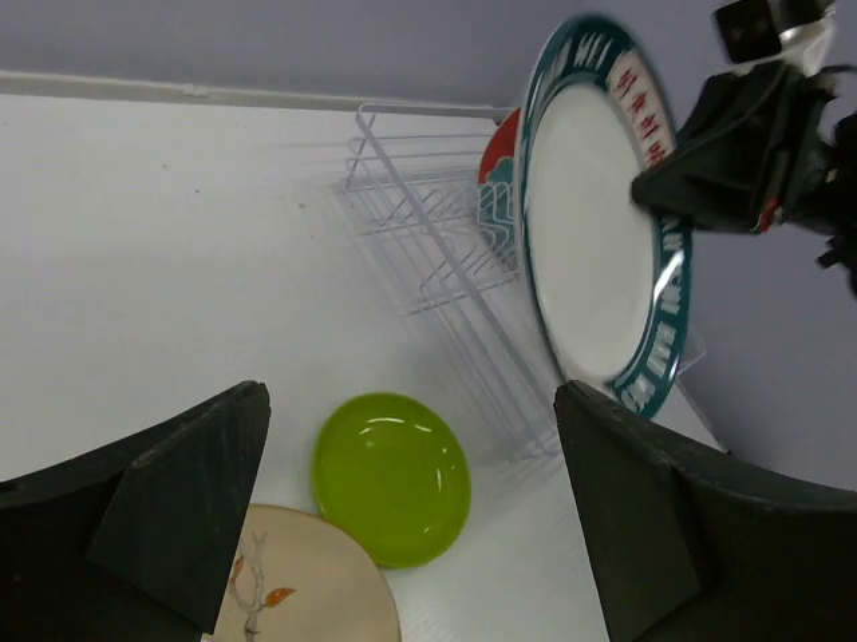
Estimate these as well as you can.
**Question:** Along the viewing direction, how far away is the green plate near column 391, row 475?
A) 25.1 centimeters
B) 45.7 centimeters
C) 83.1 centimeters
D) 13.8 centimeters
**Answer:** B) 45.7 centimeters

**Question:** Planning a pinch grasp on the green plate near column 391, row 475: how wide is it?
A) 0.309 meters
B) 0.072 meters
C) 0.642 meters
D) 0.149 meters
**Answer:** D) 0.149 meters

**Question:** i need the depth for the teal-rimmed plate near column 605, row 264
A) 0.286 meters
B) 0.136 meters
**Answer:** A) 0.286 meters

